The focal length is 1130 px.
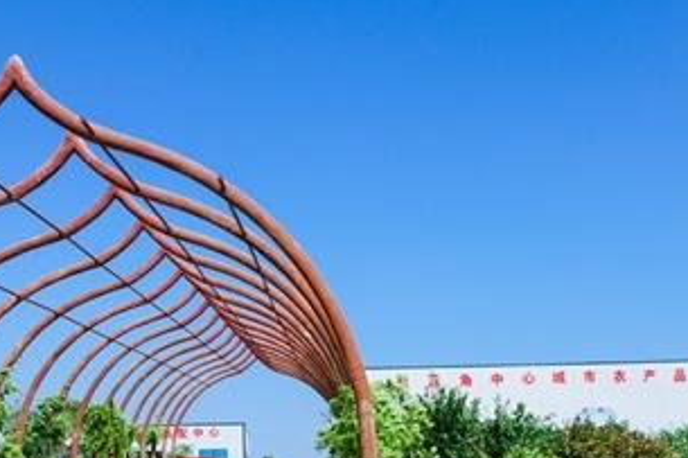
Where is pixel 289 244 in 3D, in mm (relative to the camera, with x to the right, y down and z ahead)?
(-516, 156, 10908)

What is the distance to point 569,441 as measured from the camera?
1090cm

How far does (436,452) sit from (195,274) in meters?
7.21

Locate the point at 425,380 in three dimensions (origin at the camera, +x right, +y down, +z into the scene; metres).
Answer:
(3.09, 5.76, 42.68)

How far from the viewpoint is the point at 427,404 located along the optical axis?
16.3 m

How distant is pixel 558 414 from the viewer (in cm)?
4099

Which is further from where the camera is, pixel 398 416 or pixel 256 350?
pixel 256 350

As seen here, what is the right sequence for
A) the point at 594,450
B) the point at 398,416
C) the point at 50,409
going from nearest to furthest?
the point at 594,450
the point at 398,416
the point at 50,409

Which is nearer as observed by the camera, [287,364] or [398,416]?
[398,416]

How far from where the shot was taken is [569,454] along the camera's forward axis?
1073 centimetres

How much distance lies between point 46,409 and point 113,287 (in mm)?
5597

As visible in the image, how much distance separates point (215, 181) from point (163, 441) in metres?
32.0

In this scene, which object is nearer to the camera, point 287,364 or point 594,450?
point 594,450

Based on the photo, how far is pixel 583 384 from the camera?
135ft

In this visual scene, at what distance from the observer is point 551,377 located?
136 feet

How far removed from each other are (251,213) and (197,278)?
32.9 ft

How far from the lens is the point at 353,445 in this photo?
40.5ft

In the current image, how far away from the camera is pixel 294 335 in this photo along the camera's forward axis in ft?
75.4

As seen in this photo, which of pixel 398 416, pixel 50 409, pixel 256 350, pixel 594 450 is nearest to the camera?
pixel 594 450

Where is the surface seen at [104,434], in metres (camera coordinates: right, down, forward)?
(-6.24, 5.38, 29.74)

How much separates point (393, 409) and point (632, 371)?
28941mm

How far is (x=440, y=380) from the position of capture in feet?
139

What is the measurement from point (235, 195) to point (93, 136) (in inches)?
61.1
